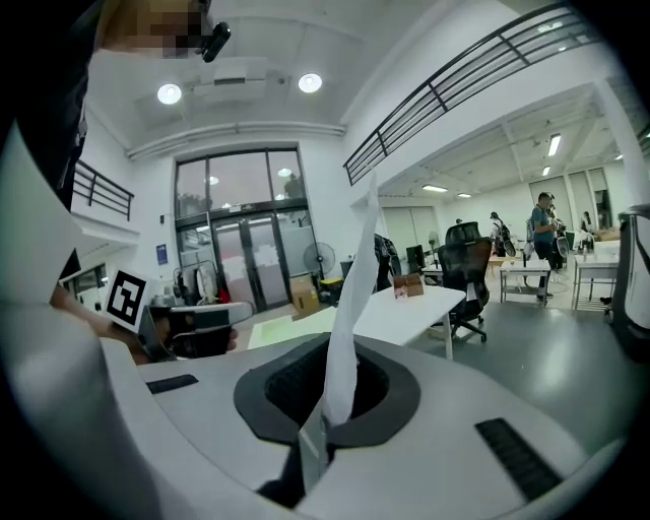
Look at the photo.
<question>Estimate the distance that separates the spot at column 269, row 170 and the spot at column 282, row 259. Measure in centimeters. Round it. Format: JSON</question>
<answer>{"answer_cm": 257}</answer>
<question>Which lies at a shorter distance from the camera: the spot at column 269, row 170 or the spot at column 442, row 144? Format: JSON</question>
<answer>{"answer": "spot at column 442, row 144"}</answer>
<question>Between the spot at column 442, row 144 and the spot at column 302, row 195, how far is it (centimeters)? Round it. Format: JSON</question>
<answer>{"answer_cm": 352}</answer>
<question>Can you measure the spot at column 281, row 309 to the spot at column 231, row 279 (centimeters)? Round it. Format: JSON</question>
<answer>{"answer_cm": 144}</answer>
<question>Which has the larger depth value, the spot at column 231, row 279 or the spot at column 398, row 131? Format: JSON</question>
<answer>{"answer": "spot at column 231, row 279"}</answer>
<question>Tell me the distance from the camera to the spot at column 302, row 195. Measure in centimeters. Round it. Format: JSON</question>
<answer>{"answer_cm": 415}</answer>
